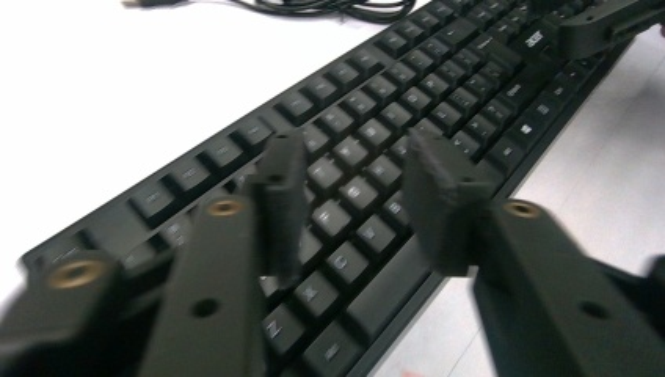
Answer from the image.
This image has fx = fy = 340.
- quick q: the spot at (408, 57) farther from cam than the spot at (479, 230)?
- yes
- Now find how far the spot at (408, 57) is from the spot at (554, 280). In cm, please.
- 18.3 centimetres
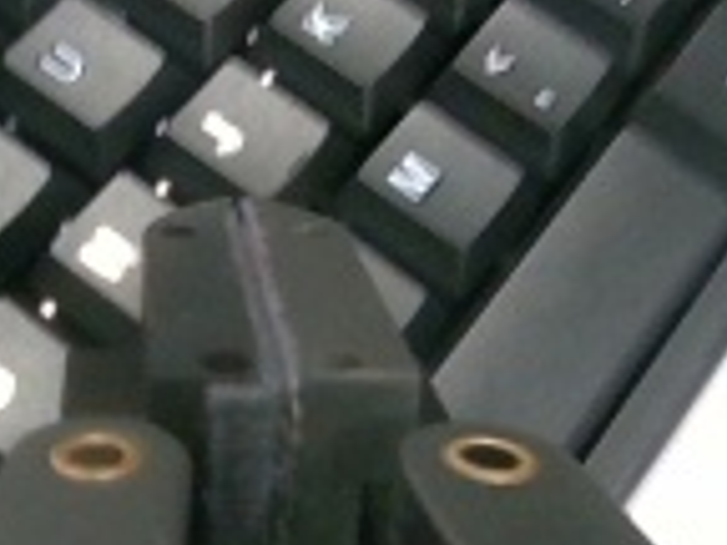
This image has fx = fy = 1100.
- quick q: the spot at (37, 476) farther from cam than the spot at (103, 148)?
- no
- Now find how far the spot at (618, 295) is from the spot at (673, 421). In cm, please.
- 1.5 centimetres
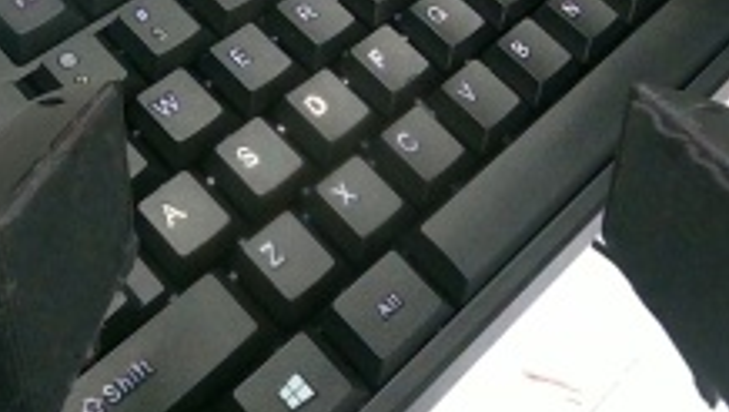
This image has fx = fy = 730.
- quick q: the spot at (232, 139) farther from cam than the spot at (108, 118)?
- yes
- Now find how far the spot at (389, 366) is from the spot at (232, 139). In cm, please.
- 5.4 centimetres
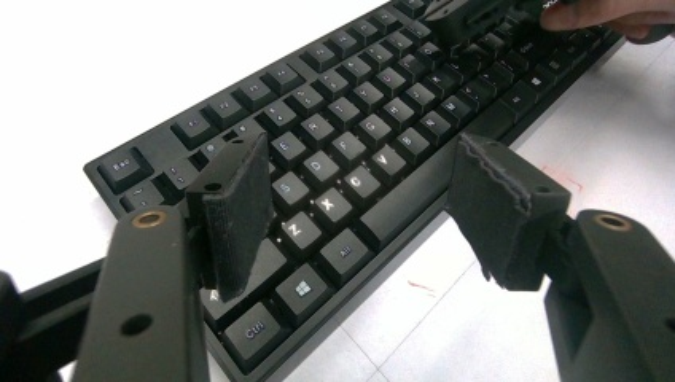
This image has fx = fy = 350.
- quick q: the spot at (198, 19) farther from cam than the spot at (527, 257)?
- yes
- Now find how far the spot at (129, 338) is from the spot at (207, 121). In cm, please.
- 14.5 centimetres
